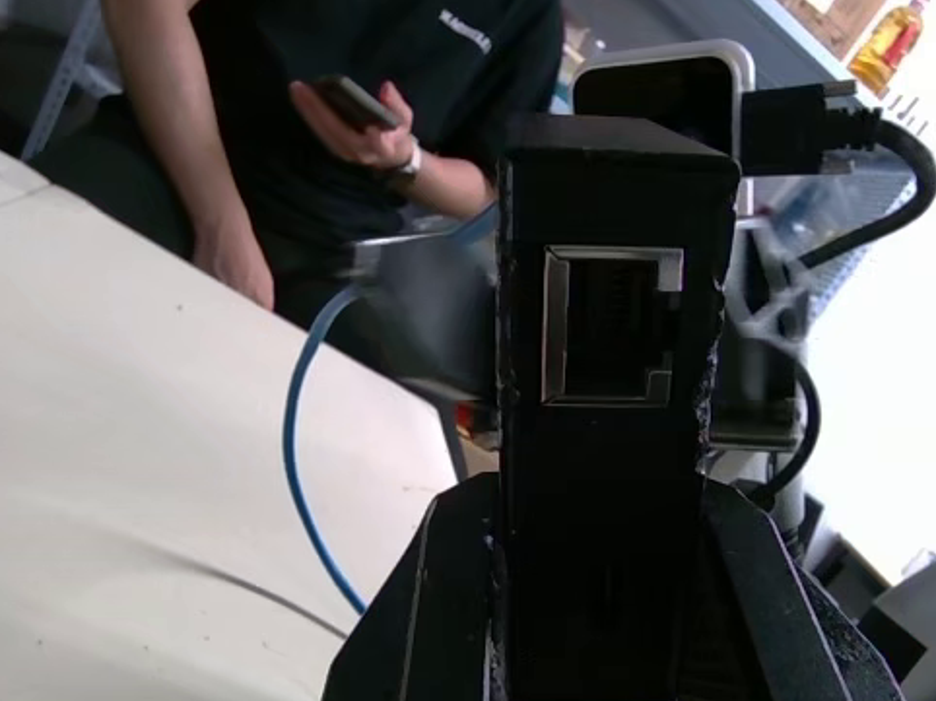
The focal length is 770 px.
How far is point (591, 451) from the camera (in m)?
0.080
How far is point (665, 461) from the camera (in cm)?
8.0
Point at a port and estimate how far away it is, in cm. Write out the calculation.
Pixel: (614, 296)
Edge pixels: (611, 404), (614, 249)
Apparent size = √((614 − 611)² + (404 − 249)²) = 155 px
Actual size ≈ 1.6 cm
Distance = focal length × actual size ÷ apparent size = 770 × 1.6 ÷ 155 = 7.9 cm
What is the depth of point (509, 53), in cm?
98.4
